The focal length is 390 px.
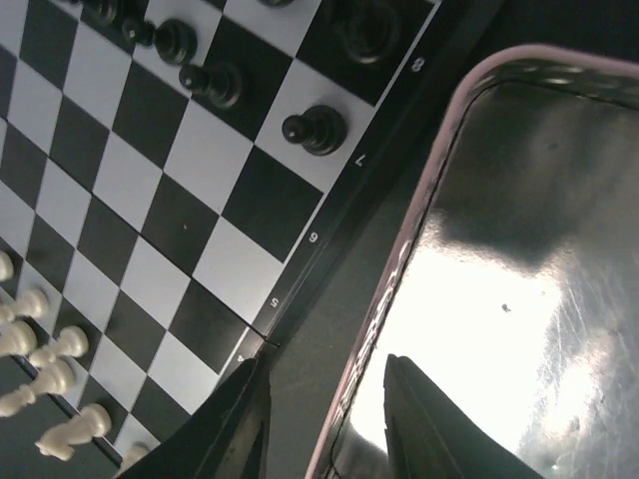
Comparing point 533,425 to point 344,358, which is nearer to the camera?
point 533,425

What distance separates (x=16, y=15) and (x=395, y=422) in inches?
8.69

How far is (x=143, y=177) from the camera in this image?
0.162 meters

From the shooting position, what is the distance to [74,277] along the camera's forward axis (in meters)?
0.194

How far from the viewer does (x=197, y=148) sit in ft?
0.484

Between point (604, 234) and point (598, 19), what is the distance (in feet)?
0.194

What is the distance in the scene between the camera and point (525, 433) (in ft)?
0.445

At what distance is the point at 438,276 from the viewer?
0.135m

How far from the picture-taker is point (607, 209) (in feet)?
0.367

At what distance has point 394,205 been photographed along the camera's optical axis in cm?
13.8

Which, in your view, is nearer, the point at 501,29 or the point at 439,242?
the point at 501,29

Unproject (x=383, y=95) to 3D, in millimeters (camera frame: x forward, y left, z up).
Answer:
(117, -21, 44)

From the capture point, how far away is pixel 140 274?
175mm

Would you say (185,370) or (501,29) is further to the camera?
(185,370)

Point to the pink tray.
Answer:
(440,180)

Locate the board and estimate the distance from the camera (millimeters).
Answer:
(180, 210), 157 millimeters

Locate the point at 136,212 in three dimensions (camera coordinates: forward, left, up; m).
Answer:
(0.167, 0.077, 0.012)

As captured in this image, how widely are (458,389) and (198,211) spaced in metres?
0.119

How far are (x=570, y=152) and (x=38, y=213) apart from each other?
229 mm
